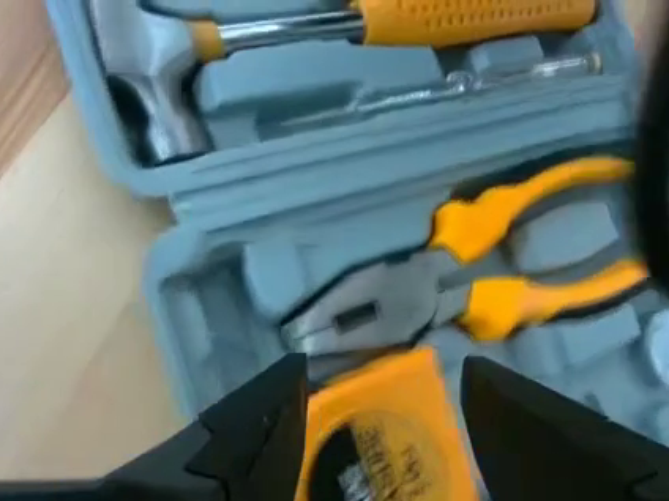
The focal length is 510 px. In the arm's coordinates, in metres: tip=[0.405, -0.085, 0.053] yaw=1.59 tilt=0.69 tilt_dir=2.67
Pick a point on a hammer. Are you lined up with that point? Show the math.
Hammer: at (253, 37)
Spot straight below the gripper: (367, 381)
Gap right in the picture ≈ -0.031 m
Gap up in the picture ≈ 0.096 m
Picture right, in the arm's axes = (cos(yaw), sin(yaw)) = (cos(1.59), sin(1.59)) = (-0.019, 1.000)
Picture up, in the arm's axes = (-sin(yaw), cos(yaw)) = (-1.000, -0.019)
Move = gap right · picture right + gap up · picture up = -0.031 · (-0.019, 1.000) + 0.096 · (-1.000, -0.019) = (-0.095, -0.033) m
Target = tip + move = (0.405, -0.085) + (-0.095, -0.033) = (0.310, -0.118) m
Distance to move = √((-0.095)² + (-0.033)²) = 0.101 m
Lined up (within 0.02 m)? 0.101 ≥ 0.02, so no
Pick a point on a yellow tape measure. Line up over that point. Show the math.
Yellow tape measure: at (381, 470)
Spot straight below the gripper: (367, 381)
Gap right in the picture ≈ 0.004 m
Gap up in the picture ≈ -0.020 m
Picture right, in the arm's axes = (cos(yaw), sin(yaw)) = (cos(1.59), sin(1.59)) = (-0.019, 1.000)
Picture up, in the arm's axes = (-sin(yaw), cos(yaw)) = (-1.000, -0.019)
Move = gap right · picture right + gap up · picture up = 0.004 · (-0.019, 1.000) + (-0.020) · (-1.000, -0.019) = (0.020, 0.004) m
Target = tip + move = (0.405, -0.085) + (0.020, 0.004) = (0.425, -0.081) m
Distance to move = √(0.020² + 0.004²) = 0.02040 m
Lined up to begin with (within 0.02 m)? 0.02040 ≥ 0.02, so no
